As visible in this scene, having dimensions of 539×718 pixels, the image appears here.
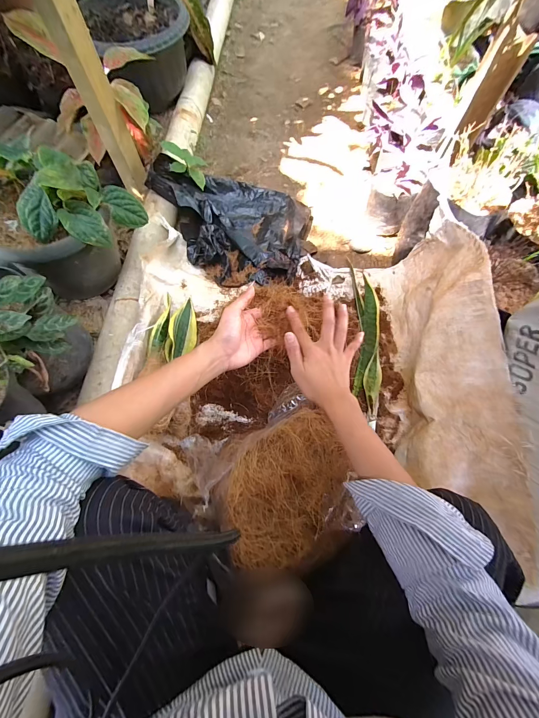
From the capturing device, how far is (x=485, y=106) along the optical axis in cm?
73.5

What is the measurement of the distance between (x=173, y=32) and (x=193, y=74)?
0.754ft

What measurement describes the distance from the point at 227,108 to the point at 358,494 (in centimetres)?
136.2

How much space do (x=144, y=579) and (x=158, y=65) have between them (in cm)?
124.3

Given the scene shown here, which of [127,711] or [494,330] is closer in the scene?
[127,711]

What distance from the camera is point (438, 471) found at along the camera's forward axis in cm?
51.2

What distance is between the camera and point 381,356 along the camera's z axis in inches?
28.44

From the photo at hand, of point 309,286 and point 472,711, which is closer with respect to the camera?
point 472,711

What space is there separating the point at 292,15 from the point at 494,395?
194.9cm

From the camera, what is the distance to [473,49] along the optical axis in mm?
993

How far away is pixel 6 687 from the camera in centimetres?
14.3

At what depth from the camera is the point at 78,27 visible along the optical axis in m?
0.54

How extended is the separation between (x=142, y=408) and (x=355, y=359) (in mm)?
502

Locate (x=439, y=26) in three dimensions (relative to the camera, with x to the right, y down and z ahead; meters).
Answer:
(0.569, -1.117, 1.010)

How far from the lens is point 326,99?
1140 mm

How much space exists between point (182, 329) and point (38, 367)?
0.29 meters

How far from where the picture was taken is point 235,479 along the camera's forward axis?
0.47 m

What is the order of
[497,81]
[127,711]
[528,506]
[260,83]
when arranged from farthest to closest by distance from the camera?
[260,83], [497,81], [528,506], [127,711]

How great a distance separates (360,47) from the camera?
1.20 metres

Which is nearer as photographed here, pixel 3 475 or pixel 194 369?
pixel 3 475

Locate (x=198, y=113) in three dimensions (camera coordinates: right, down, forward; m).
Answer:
(-0.233, -0.803, 0.985)

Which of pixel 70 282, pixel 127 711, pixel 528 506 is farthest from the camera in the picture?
pixel 70 282

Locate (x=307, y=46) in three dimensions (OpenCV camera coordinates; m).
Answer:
(0.164, -1.356, 1.305)
